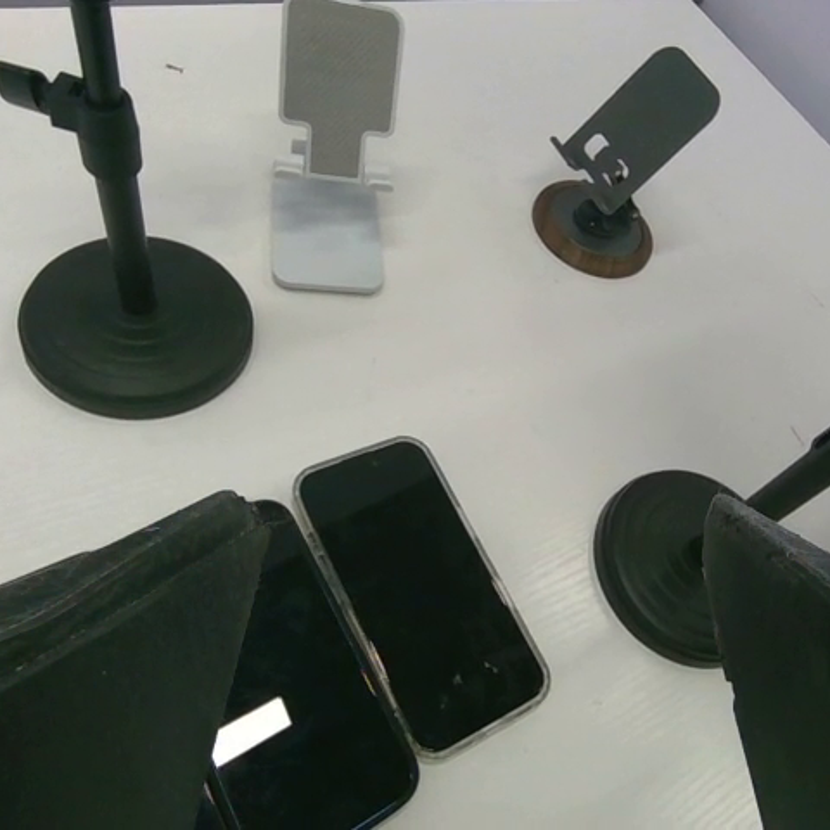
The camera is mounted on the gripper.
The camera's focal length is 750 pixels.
| the dark stand @ 137,344 L-R distance from jaws | left 180 mm |
| the dark stand @ 137,344 forward offset from the gripper tips along the approach axis | 184 mm |
| the phone stand @ 645,121 side relative to gripper (left/right) | right |
| the phone stand @ 645,121 depth value | 478 mm |
